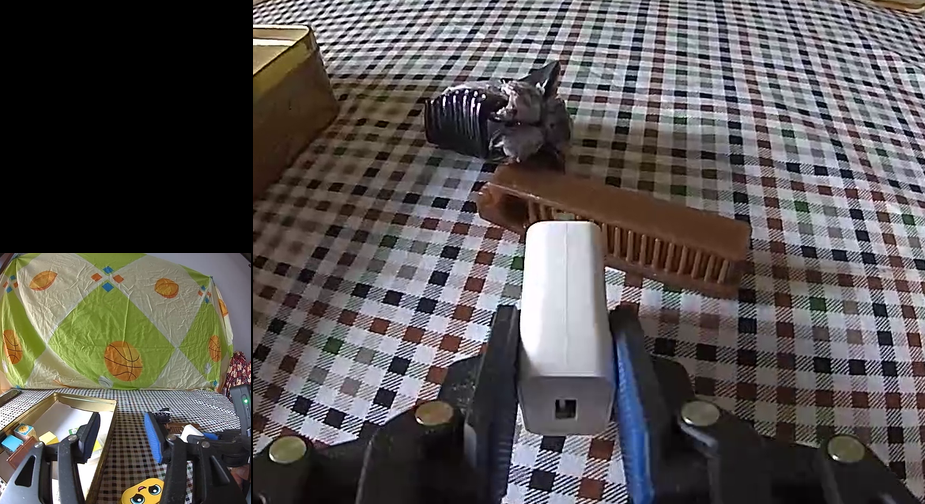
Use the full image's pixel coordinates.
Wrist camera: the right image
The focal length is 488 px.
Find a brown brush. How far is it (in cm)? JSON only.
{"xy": [659, 231], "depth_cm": 15.1}
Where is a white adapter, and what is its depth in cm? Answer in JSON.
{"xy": [565, 307], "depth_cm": 10.8}
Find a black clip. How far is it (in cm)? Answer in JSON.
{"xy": [497, 117], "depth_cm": 16.3}
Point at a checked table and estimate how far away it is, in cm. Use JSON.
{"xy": [873, 284], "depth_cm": 15.6}
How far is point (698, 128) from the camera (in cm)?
22.6
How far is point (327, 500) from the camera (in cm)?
6.1
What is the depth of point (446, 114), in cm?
20.0
